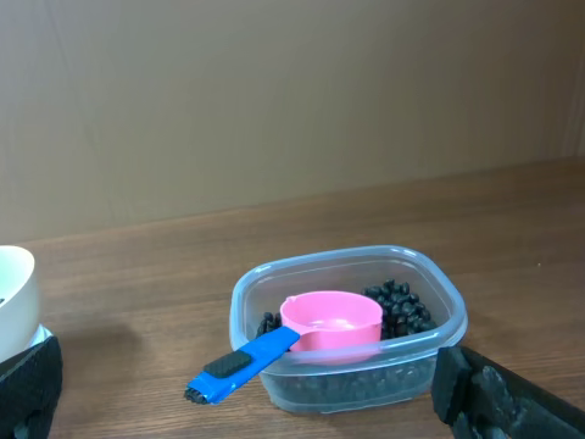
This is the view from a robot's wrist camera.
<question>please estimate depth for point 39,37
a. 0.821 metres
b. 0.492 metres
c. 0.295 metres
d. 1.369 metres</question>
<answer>b</answer>
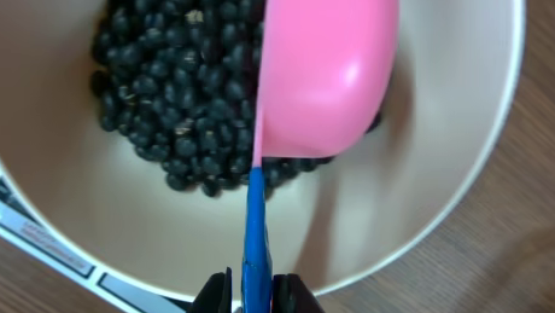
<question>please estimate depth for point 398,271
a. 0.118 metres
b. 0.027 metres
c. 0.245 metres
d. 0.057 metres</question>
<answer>c</answer>
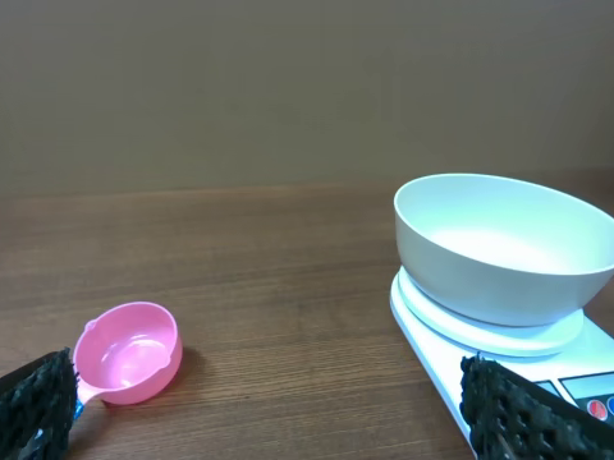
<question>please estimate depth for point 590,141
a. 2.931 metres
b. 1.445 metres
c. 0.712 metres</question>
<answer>c</answer>
